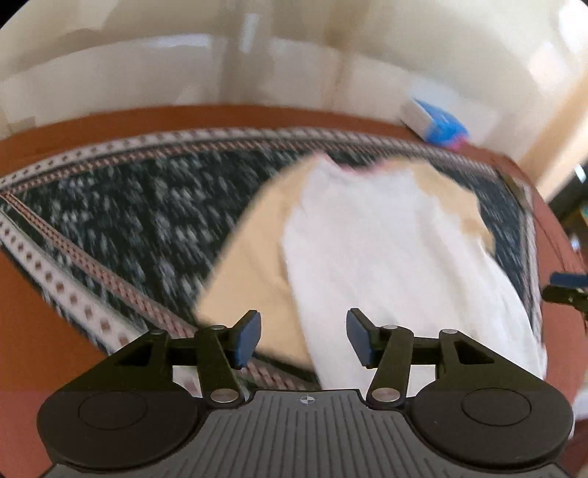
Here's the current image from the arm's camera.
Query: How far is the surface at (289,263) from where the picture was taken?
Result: Maybe 22.6 centimeters.
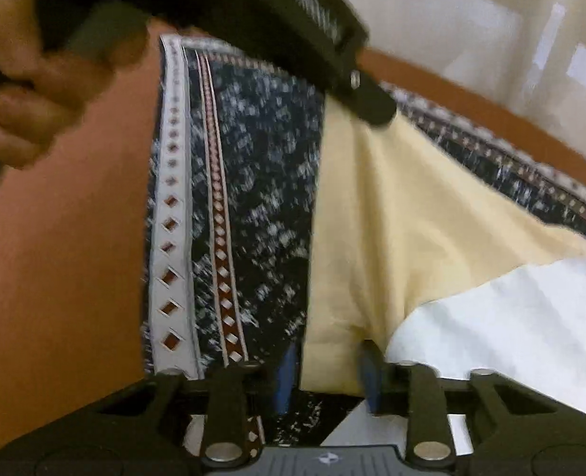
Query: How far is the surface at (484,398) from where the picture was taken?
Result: Maybe 6.6 centimeters.
